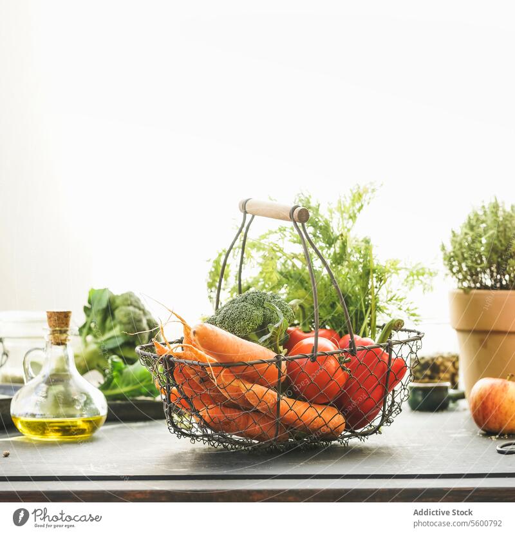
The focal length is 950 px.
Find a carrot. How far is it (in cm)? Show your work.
Pixel: (271, 403)
Endpoints: (181, 354), (341, 433)
Size in pixels = sqrt((341 - 181)^2 + (433 - 354)^2) = 178 px
Real size: about 18.9 cm
Depth = focal length * real size / size in pixels = 950 * 18.9 / 178 = 100.9 cm
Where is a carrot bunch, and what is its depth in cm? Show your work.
Pixel: (241, 389)
Endpoints: (154, 342), (337, 437)
Size in pixels = sqrt((337 - 154)^2 + (437 - 342)^2) = 206 px
Real size: about 21.9 cm
Depth = focal length * real size / size in pixels = 950 * 21.9 / 206 = 101.0 cm
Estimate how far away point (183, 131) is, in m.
1.314
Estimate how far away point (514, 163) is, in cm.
136.2
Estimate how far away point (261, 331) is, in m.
1.053
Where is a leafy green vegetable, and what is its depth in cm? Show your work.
Pixel: (344, 260)
Endpoints: (221, 251), (429, 286)
Size in pixels = sqrt((429 - 221)^2 + (286 - 251)^2) = 211 px
Real size: about 27.5 cm
Depth = focal length * real size / size in pixels = 950 * 27.5 / 211 = 123.8 cm
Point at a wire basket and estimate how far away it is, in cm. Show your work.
Pixel: (270, 384)
Endpoints: (161, 388), (414, 365)
Size in pixels = sqrt((414 - 161)^2 + (388 - 365)^2) = 254 px
Real size: about 27.4 cm
Depth = focal length * real size / size in pixels = 950 * 27.4 / 254 = 102.5 cm
